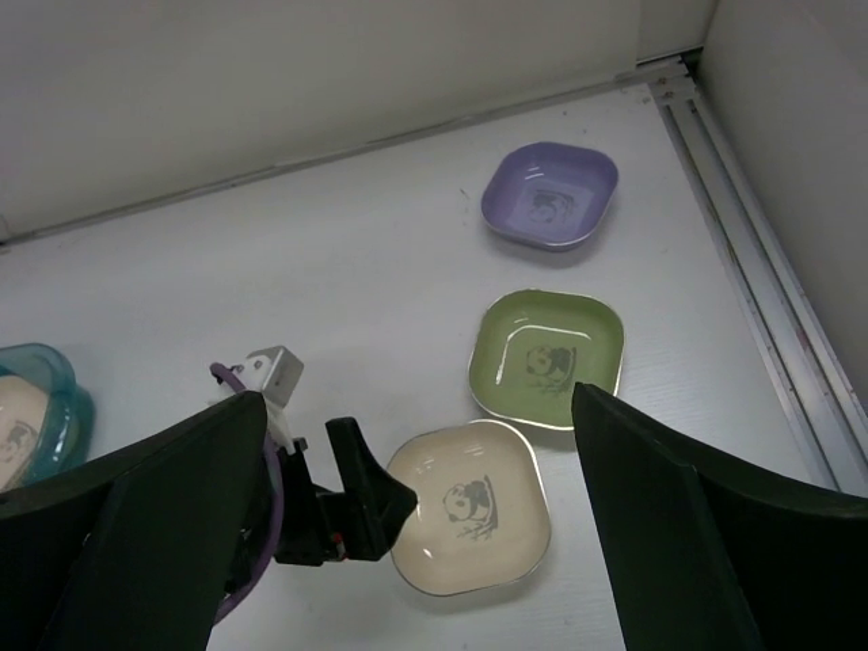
**You're trying to reach the green plate at pixel 544,342. Move left or right?**
right

**Can you tell me the distance from the gripper's fingers to the cream plate at pixel 478,532 in cm?**
38.3

**Along the gripper's pointing direction, would the green plate at pixel 544,342 lie beyond a 20 centimeters advance? (Y/N)**
Y

